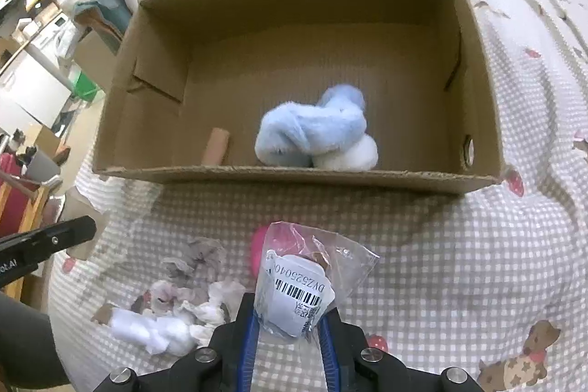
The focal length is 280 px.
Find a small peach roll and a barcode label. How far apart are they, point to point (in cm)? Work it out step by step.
Small peach roll: at (216, 146), depth ≈ 25.6 cm
Barcode label: at (300, 281), depth ≈ 9.8 cm
Offset across the image ≈ 12.4 cm
Depth offset = 25.6 - 9.8 = 15.8 cm
Straight-line distance = √(offset across the image² + depth offset²) = √(12.4² + 15.8²) = 20.1 cm
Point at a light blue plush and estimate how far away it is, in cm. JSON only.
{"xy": [314, 130], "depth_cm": 16.3}
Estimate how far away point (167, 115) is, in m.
0.267
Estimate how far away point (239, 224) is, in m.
0.220
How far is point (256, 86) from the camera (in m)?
0.255
